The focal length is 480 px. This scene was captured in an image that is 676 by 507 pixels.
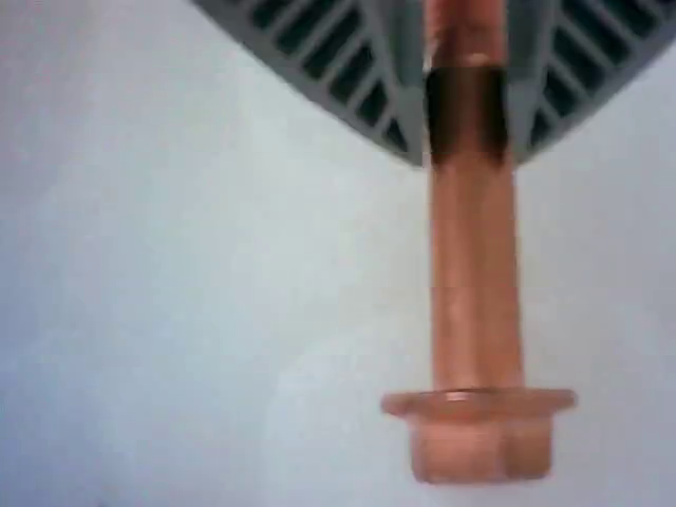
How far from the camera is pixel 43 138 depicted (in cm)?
14.0

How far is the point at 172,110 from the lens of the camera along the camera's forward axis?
0.452ft

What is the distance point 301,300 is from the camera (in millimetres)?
152

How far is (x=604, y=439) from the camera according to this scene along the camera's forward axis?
0.165 m

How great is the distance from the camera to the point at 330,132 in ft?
0.452

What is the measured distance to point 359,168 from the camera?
140 millimetres

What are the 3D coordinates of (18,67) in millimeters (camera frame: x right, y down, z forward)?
(-86, -50, 135)

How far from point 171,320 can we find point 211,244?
30mm

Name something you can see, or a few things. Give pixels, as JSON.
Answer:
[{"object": "copper bolt", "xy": [475, 296]}]

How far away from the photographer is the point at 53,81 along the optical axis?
13.6 cm

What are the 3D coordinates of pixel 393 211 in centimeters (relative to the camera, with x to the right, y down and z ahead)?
(2.0, -1.1, 14.3)

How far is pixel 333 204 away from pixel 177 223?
0.048m

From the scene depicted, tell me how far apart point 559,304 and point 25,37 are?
17.4 centimetres

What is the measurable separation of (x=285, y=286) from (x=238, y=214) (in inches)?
1.05

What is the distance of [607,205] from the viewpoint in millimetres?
139
